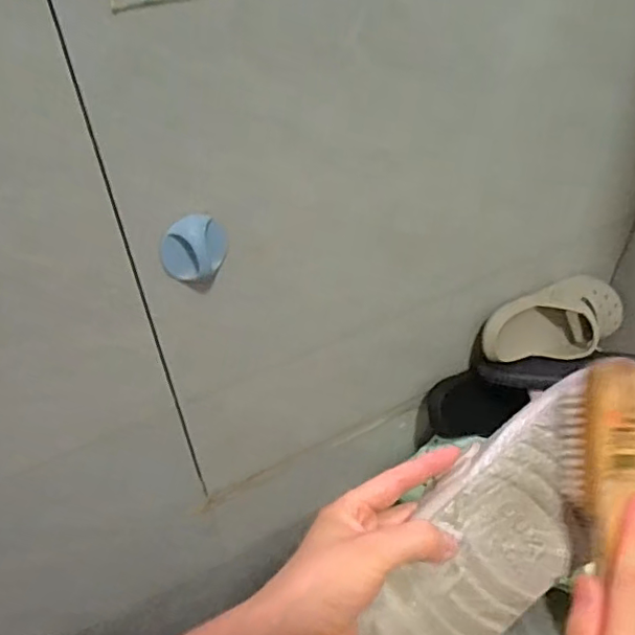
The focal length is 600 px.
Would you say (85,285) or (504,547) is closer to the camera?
(504,547)

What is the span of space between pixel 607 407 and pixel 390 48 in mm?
362

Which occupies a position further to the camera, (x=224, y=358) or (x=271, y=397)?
(x=271, y=397)

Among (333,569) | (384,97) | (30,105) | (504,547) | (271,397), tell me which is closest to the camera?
(333,569)

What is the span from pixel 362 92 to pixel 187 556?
2.044 feet

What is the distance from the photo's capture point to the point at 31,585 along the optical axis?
2.274 feet

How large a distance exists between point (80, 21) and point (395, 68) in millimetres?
265

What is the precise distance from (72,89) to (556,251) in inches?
26.34

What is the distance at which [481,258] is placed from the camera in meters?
0.788

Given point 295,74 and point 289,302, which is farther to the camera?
point 289,302

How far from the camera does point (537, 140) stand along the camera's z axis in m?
0.723

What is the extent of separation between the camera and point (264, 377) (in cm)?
69.2

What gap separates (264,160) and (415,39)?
0.540 ft

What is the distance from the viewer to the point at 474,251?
771 mm

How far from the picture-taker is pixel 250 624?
28.3cm

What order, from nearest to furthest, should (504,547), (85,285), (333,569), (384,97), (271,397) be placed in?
(333,569), (504,547), (85,285), (384,97), (271,397)

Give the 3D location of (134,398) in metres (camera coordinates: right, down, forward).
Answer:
(-0.187, 0.084, 0.602)

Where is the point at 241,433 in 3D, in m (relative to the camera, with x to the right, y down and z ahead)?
(-0.094, 0.145, 0.724)

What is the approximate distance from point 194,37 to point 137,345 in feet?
0.877

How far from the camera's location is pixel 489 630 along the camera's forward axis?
1.070ft

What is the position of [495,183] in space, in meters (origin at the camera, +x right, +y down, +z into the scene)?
(0.207, -0.153, 0.724)

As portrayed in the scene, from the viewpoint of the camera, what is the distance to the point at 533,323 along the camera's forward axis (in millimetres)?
845

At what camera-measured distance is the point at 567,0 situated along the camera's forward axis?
61.5cm
